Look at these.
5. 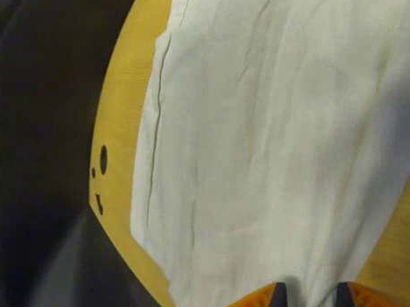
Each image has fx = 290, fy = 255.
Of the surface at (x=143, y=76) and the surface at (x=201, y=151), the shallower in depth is the surface at (x=201, y=151).
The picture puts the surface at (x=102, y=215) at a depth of 21.0 inches.
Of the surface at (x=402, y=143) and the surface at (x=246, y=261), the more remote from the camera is the surface at (x=246, y=261).
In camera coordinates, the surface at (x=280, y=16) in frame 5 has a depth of 6.4 inches.
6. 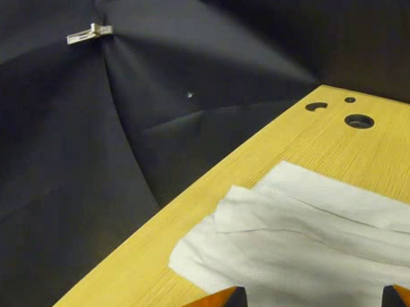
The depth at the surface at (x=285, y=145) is 16.3 inches.
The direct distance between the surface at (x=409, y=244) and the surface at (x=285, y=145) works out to 9.9 inches.
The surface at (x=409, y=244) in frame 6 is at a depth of 7.7 inches.
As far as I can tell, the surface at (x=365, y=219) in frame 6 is 9.5 inches from the camera.
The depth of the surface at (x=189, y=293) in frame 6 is 9.3 inches.
